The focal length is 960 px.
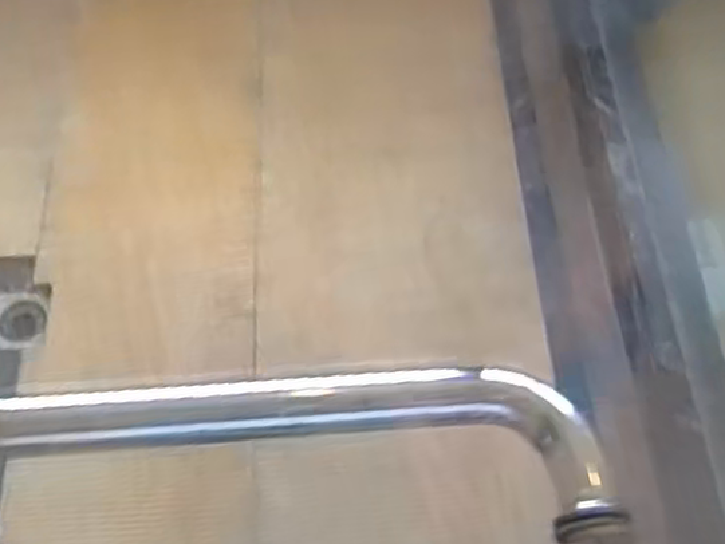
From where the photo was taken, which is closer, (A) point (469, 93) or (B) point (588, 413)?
(B) point (588, 413)

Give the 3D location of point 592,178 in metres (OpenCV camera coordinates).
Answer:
(0.382, -0.154, 1.575)

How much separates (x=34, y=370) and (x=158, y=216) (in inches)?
11.80

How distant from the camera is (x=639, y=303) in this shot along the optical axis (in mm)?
1372

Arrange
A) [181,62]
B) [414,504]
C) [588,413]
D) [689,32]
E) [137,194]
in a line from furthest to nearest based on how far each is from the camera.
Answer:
1. [689,32]
2. [181,62]
3. [137,194]
4. [588,413]
5. [414,504]

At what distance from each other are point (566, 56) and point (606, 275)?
0.44 metres

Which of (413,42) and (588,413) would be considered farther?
(413,42)

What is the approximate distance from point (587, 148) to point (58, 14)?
3.194ft

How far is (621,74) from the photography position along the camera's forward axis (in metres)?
1.54

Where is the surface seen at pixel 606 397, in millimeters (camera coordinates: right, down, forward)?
(356, 183, 1388)

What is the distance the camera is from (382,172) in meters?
1.58

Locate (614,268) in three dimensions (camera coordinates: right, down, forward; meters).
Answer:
(0.394, -0.005, 1.485)

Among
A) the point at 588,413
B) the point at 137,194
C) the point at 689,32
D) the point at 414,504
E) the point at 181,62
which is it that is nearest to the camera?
the point at 414,504

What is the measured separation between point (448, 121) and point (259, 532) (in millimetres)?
770

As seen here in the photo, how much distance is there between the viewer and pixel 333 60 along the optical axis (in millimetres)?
1717

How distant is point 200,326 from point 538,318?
0.50m

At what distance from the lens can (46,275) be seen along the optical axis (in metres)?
1.48

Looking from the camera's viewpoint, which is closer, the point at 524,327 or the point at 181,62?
the point at 524,327

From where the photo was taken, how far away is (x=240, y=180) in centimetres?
156.1

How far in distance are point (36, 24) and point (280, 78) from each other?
0.45 m

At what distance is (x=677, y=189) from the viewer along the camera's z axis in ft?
4.53

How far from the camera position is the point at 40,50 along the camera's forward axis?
171.7cm

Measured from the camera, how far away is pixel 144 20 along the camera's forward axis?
1.76 m
